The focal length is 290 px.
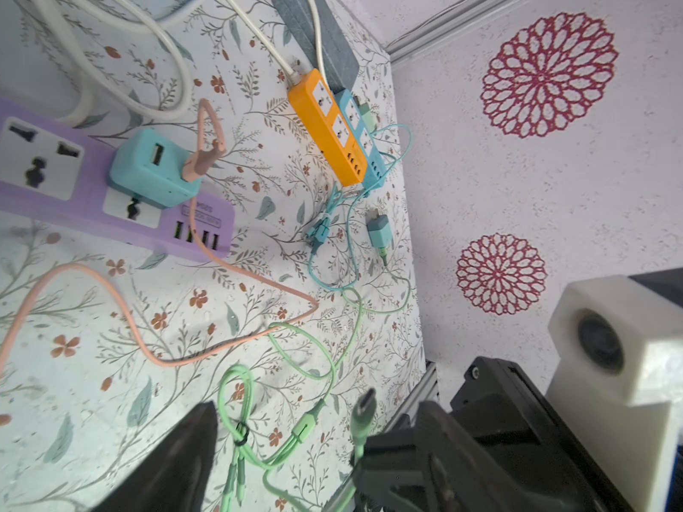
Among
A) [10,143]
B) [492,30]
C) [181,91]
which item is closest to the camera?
[10,143]

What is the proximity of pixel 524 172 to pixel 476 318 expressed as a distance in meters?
0.31

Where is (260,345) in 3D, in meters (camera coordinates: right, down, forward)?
(-0.086, 0.087, 0.294)

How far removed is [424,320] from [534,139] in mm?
436

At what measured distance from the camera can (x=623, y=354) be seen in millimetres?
100

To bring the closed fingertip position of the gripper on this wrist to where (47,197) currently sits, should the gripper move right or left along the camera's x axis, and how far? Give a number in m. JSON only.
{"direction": "left", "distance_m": 0.153}

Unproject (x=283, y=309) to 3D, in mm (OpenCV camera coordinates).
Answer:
(-69, 57, 325)

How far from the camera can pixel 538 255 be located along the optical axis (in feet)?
2.00

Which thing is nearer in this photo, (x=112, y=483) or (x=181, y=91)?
(x=112, y=483)

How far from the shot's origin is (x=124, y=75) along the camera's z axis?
0.674 feet

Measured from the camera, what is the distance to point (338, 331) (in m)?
0.41

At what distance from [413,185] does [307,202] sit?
0.44m

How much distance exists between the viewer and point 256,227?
0.988 feet

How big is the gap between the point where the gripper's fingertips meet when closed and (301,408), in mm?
273

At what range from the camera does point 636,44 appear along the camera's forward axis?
1.675 feet

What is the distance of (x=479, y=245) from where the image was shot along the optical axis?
67.1 centimetres

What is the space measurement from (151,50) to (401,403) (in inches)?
23.54

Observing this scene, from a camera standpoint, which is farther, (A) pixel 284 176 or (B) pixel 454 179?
(B) pixel 454 179

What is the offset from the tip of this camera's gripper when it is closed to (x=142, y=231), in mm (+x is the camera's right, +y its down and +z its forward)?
(-127, -65, 87)

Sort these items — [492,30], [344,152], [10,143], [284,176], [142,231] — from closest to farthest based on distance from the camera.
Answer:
[10,143]
[142,231]
[284,176]
[344,152]
[492,30]

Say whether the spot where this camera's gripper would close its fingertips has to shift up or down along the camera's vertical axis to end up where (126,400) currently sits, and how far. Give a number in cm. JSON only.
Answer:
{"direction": "down", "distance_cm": 4.6}

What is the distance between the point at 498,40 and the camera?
2.011 feet

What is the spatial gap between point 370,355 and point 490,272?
0.36 metres

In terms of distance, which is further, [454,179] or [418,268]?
[418,268]

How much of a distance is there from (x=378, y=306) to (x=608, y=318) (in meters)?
0.41

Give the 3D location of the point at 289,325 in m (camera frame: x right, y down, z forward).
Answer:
(-0.061, 0.074, 0.321)

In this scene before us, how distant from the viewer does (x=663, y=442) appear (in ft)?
0.33
